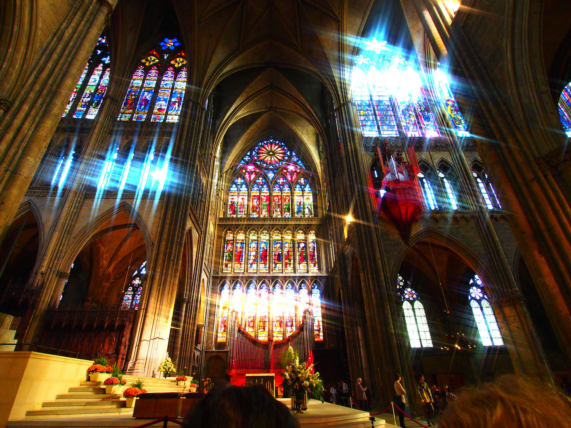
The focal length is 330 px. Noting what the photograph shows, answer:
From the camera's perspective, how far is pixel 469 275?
1684 cm

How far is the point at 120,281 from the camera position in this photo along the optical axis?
1972 centimetres

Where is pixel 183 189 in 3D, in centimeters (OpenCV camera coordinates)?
(-470, -113, 1508)

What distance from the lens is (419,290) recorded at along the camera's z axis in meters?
18.1

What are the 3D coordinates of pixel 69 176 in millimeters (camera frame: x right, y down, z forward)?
(-9713, -1686, 14664)

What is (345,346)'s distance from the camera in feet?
61.3

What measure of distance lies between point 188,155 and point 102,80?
7.82m

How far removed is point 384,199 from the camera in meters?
13.2

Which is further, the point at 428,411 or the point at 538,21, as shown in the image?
the point at 428,411

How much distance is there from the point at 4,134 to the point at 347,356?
56.5ft

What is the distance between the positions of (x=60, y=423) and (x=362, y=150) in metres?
13.8

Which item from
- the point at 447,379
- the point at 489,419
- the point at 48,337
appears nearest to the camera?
the point at 489,419

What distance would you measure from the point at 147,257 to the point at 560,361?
726 inches

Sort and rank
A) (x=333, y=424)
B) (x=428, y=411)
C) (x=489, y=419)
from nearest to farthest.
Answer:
(x=489, y=419)
(x=333, y=424)
(x=428, y=411)

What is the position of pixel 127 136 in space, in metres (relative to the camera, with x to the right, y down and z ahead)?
(-8.07, -3.97, 16.69)

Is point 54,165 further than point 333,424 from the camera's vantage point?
Yes

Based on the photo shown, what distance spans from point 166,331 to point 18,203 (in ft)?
28.8

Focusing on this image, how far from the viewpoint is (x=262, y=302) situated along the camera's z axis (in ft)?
70.4

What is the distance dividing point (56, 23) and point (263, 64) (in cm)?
1639

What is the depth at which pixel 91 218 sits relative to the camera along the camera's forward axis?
14.1 m

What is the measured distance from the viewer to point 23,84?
612 centimetres

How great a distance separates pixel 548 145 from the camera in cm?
556
